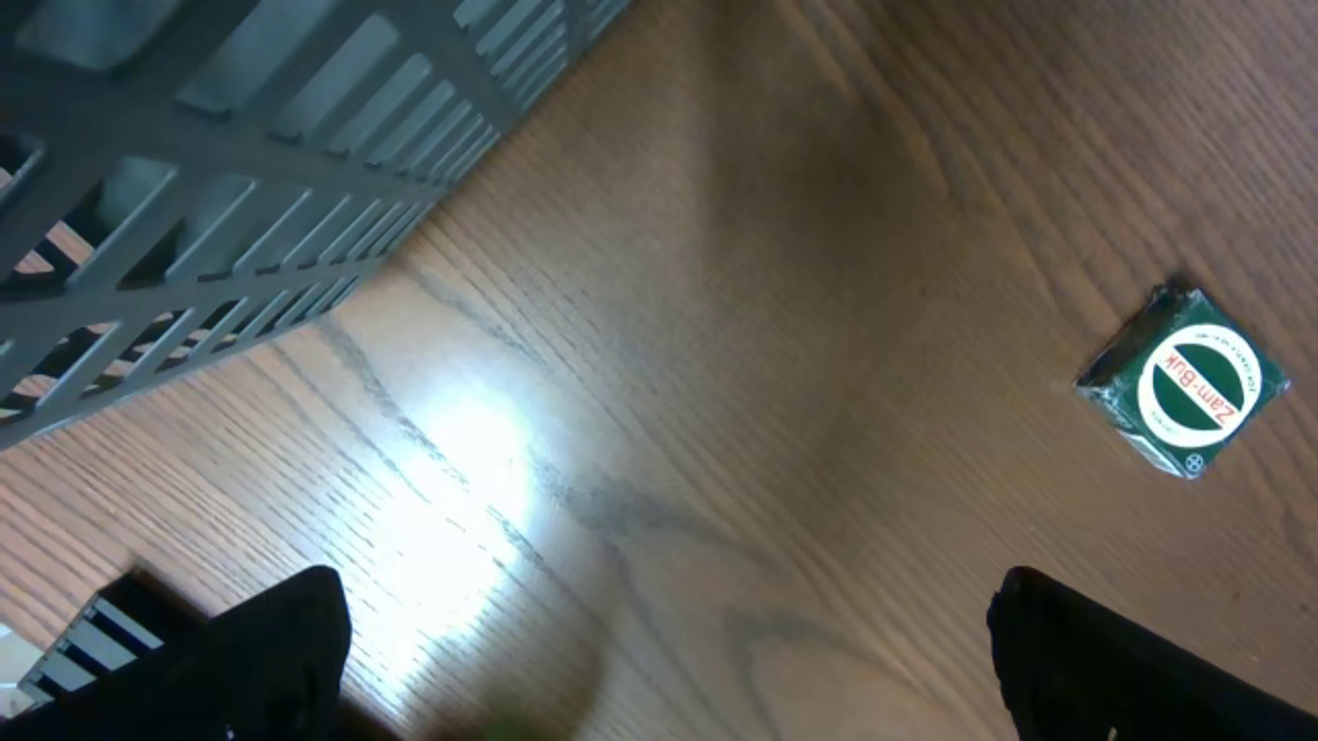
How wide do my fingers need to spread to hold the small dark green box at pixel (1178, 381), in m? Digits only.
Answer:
0.065
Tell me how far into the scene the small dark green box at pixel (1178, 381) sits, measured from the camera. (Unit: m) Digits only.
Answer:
0.298
